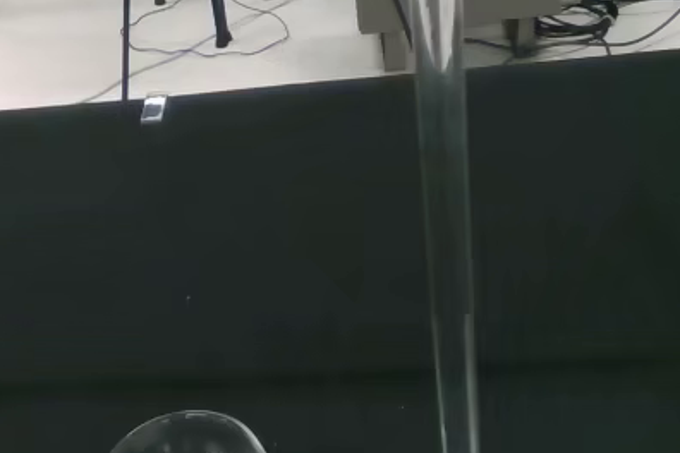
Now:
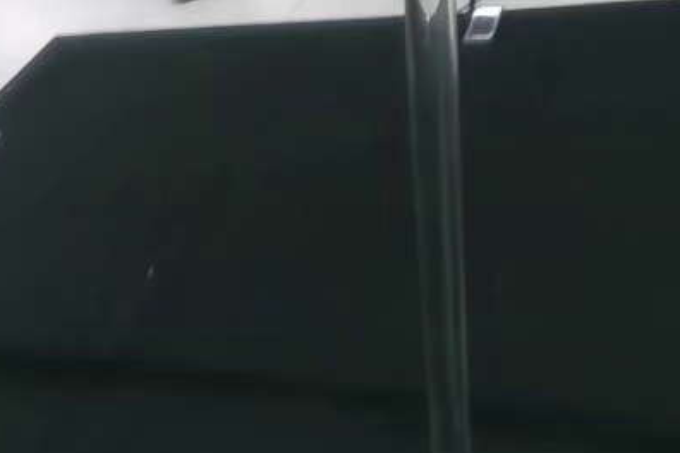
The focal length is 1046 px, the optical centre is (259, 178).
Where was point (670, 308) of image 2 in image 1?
[300, 299]
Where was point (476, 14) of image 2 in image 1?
[147, 102]
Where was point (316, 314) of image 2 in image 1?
[56, 335]
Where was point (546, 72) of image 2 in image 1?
[204, 145]
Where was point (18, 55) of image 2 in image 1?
out of view
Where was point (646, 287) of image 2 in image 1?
[284, 288]
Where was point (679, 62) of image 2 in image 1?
[293, 133]
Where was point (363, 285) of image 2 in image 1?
[88, 310]
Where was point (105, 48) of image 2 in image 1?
out of view
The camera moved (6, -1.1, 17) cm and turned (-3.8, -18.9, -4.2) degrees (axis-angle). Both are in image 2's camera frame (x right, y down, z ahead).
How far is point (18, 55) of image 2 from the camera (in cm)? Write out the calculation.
Same point in image 1: out of view, so can't triangulate
Depth by eye ~ 278.1 cm
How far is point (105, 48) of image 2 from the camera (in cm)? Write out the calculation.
Same point in image 1: out of view, so can't triangulate
Depth by eye ~ 78.7 cm
